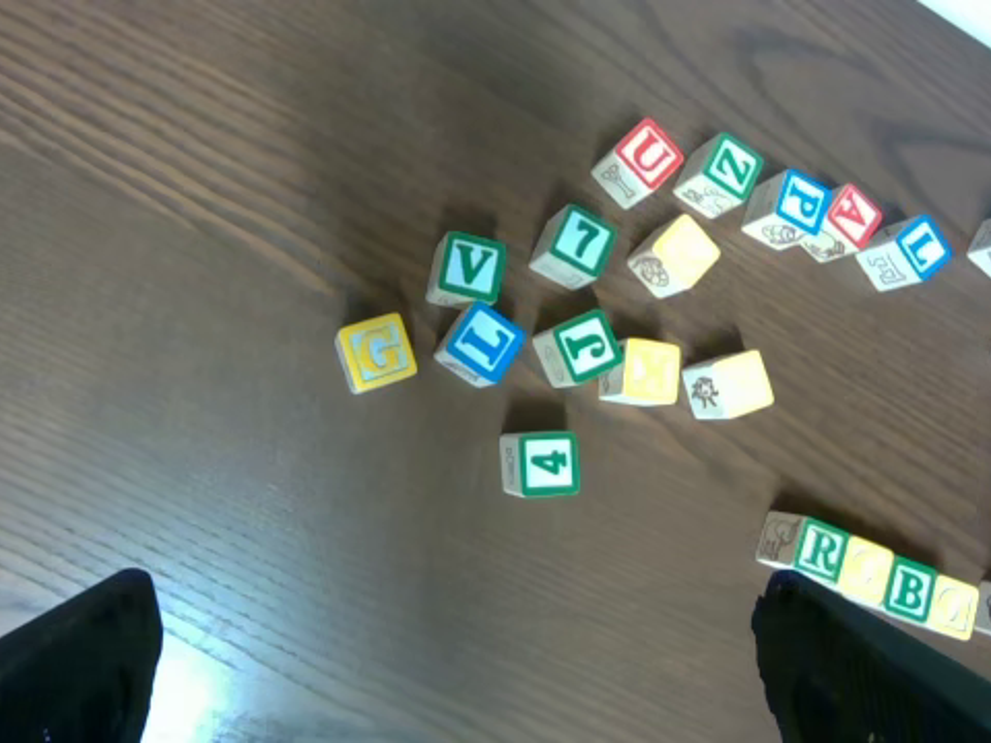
[request] depth from camera for the blue-lettered cube at (482, 343)
[a] 12.6 inches
[b] 42.0 inches
[c] 18.9 inches
[d] 28.1 inches
[reply] [a]
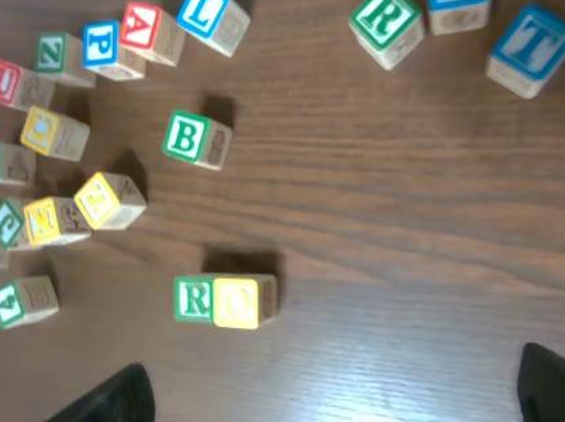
[request] depth from camera for the block at (536, 44)
[a] 8.5 inches
[b] 4.4 inches
[reply] [a]
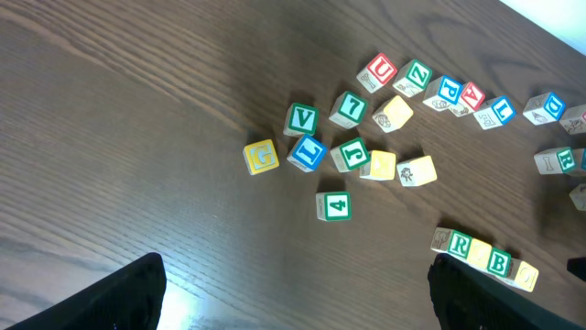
[request] depth from camera for the yellow cube at (394, 114)
[a] 13.8 inches
[b] 8.1 inches
[reply] [a]
